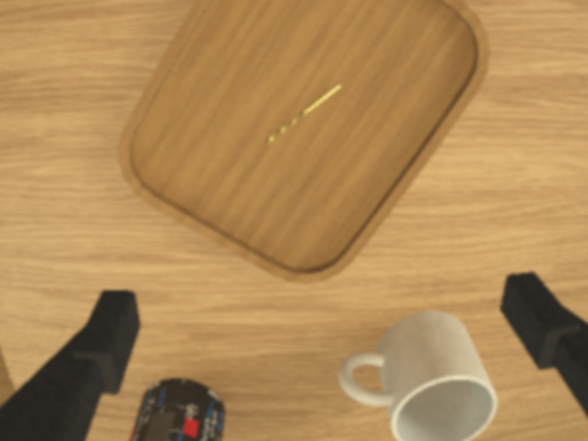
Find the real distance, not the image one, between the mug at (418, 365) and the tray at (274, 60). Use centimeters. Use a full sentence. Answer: Measured in 3D, the distance from the mug at (418, 365) to the tray at (274, 60) is 22.8 centimetres.
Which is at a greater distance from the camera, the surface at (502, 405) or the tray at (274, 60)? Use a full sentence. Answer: Between the surface at (502, 405) and the tray at (274, 60), the one lying at greater depth is the surface at (502, 405).
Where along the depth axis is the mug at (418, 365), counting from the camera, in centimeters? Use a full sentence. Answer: The camera is separated from the mug at (418, 365) by 36.7 centimetres.
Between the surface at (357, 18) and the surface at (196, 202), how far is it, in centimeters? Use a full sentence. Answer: From the surface at (196, 202) to the surface at (357, 18) it is 16.4 centimetres.
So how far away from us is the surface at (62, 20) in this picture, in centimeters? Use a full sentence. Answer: From the lens, the surface at (62, 20) is about 32.0 centimetres away.
